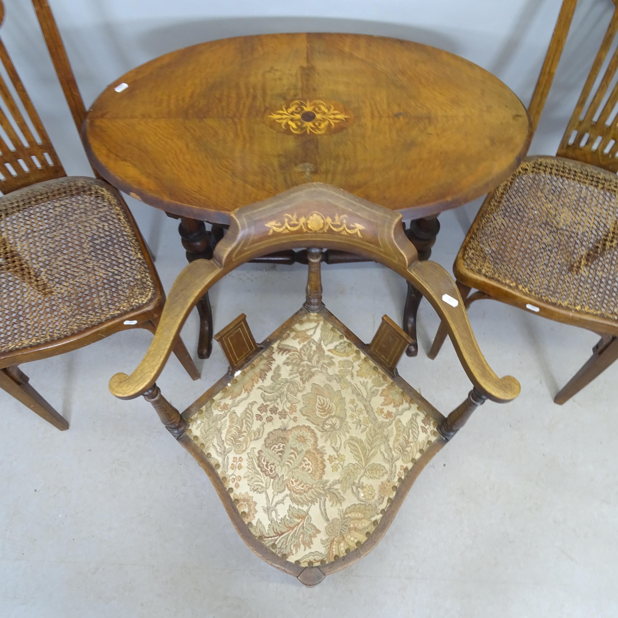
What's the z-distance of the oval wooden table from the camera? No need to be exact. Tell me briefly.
Depth: 4 ft.
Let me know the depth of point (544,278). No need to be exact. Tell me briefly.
That's 4 ft.
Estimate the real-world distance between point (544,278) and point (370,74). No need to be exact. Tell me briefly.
approx 2 ft
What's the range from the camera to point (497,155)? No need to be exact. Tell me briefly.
Maybe 4 ft.
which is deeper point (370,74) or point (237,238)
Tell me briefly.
Probably point (370,74).
